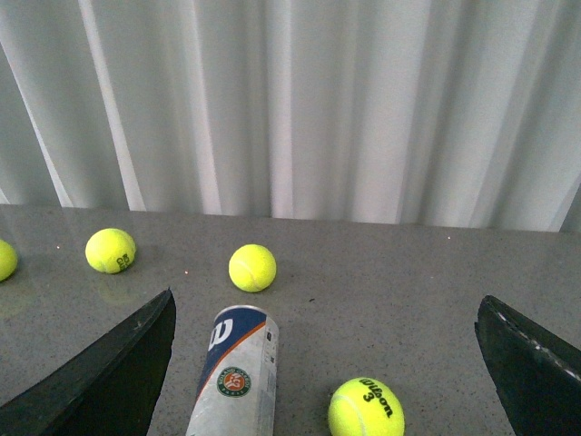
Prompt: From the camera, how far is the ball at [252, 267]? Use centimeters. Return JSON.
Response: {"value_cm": 50.0}

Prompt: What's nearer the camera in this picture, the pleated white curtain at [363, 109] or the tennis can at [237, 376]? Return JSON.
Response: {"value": "tennis can"}

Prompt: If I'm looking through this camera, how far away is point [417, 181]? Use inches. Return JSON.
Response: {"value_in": 27.2}

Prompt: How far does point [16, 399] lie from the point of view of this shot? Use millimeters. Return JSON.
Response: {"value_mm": 62}

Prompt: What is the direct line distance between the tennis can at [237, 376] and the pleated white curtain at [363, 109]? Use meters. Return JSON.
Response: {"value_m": 0.474}

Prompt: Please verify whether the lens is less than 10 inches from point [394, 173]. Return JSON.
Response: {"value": false}

